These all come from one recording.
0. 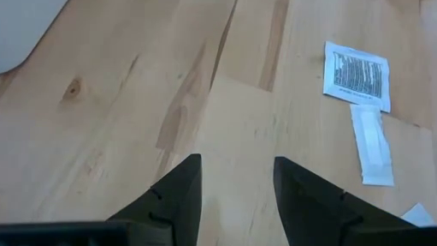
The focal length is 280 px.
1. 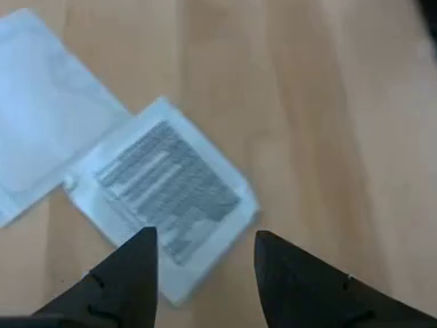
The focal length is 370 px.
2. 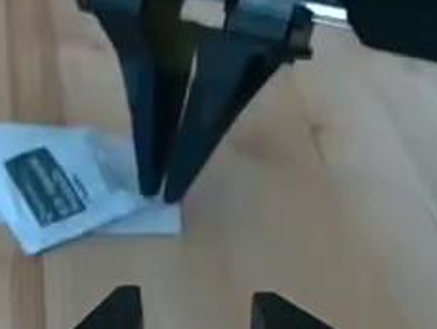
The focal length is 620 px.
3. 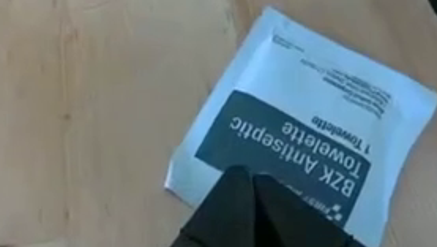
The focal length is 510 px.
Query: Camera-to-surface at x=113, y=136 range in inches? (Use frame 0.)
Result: About 6.6 inches from the camera.
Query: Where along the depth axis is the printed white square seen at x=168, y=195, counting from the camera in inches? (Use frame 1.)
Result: 5.0 inches, roughly.
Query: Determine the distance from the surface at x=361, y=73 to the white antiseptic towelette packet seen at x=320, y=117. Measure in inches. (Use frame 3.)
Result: I'd say 0.8 inches.
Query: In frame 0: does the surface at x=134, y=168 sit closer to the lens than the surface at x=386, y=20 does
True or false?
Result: true
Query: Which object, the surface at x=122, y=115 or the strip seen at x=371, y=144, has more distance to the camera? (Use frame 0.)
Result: That would be the strip seen at x=371, y=144.
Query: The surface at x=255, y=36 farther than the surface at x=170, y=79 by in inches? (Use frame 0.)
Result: Just about 1.1 inches.
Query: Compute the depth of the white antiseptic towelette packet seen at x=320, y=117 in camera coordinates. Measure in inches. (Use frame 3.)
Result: Close to 4.9 inches.
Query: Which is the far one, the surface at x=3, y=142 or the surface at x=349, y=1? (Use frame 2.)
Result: I think the surface at x=3, y=142.
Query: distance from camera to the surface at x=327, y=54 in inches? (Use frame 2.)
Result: Roughly 14.5 inches.
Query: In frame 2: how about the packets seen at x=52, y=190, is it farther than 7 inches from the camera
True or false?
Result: true
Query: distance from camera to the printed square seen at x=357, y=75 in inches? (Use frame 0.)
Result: Approximately 8.8 inches.
